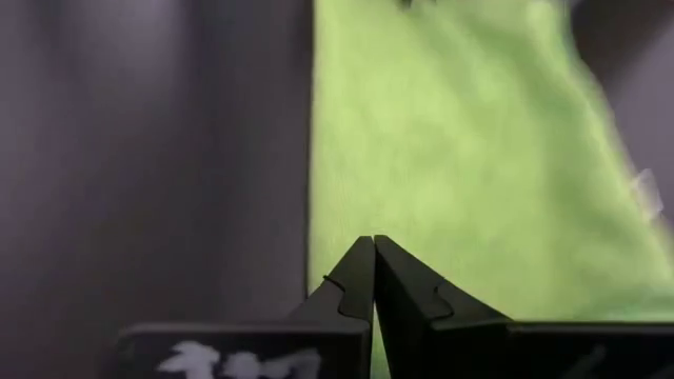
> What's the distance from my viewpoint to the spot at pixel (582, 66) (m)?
It's about 0.263 m away.
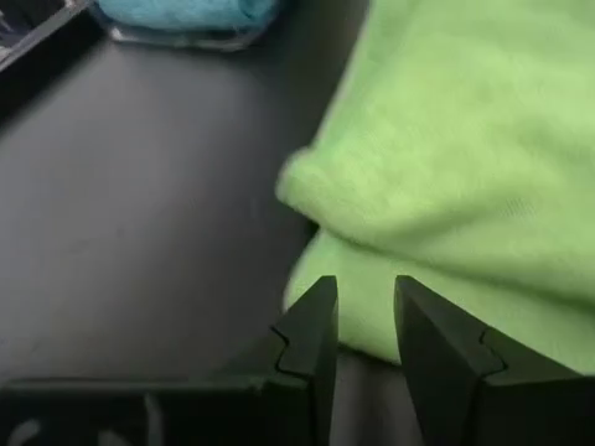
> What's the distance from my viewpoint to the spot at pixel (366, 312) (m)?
It's about 0.145 m away.
